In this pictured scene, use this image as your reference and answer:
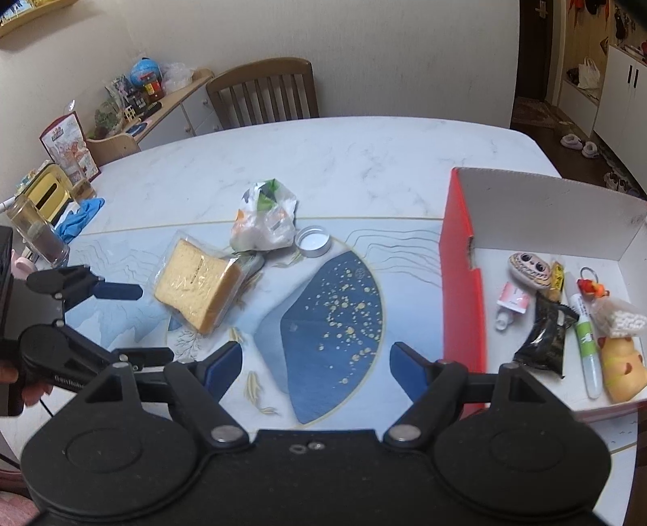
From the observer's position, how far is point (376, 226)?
1.167 feet

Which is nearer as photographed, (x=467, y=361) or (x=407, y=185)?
(x=467, y=361)

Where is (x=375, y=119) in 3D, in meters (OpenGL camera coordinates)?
(0.110, 0.307, -0.521)

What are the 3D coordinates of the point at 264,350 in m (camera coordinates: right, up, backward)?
(-0.053, -0.072, -0.287)

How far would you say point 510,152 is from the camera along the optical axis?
406mm

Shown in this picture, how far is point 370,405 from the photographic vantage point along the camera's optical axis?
23.9 centimetres

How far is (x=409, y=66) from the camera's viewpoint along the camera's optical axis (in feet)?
3.023

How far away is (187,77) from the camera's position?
962mm

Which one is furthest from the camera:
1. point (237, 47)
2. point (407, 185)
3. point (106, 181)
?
point (237, 47)

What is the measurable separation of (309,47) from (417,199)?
0.964m

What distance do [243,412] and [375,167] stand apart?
0.371 metres

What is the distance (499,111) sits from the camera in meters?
0.983

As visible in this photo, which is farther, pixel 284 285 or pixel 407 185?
pixel 407 185

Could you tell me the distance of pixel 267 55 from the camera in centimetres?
95.1

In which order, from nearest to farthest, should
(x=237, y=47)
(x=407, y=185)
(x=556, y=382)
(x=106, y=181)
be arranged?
(x=556, y=382) → (x=407, y=185) → (x=106, y=181) → (x=237, y=47)

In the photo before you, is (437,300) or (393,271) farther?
(393,271)

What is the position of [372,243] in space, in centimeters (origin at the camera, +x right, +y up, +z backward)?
(6.2, 3.8, -34.1)

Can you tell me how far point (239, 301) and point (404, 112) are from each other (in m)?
1.144

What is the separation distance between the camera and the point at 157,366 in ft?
0.718

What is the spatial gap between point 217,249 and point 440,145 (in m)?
0.387

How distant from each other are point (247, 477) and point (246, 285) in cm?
30.4

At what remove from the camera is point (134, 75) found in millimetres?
876

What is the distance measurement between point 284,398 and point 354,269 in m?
0.153
